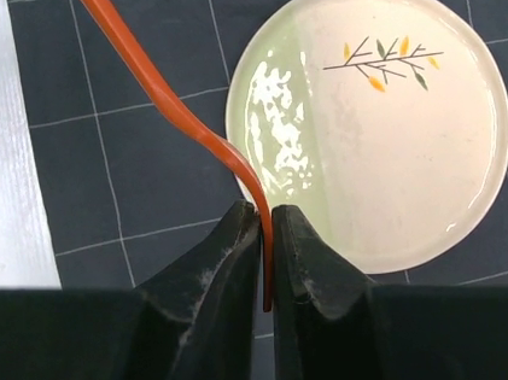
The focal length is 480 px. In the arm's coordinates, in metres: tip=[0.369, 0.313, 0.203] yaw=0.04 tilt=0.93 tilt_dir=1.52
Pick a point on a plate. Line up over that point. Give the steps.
Plate: at (368, 104)
Where the gripper would land: (234, 194)
Offset right in the image: about 0.096 m
Offset up in the image: about 0.066 m
Image right, in the arm's axes = (cos(yaw), sin(yaw)) = (cos(0.04), sin(0.04)) = (0.999, 0.040)
Image up, in the arm's axes = (-sin(yaw), cos(yaw)) = (-0.040, 0.999)
Move = offset right * image right + offset up * image up = 0.096 * (0.999, 0.040) + 0.066 * (-0.040, 0.999) = (0.093, 0.070) m
Goal = tip + move = (0.369, 0.313) + (0.093, 0.070) = (0.462, 0.383) m
Distance to move = sqrt(0.093^2 + 0.070^2) = 0.116 m
Already lined up (within 0.02 m)? 0.116 >= 0.02, so no
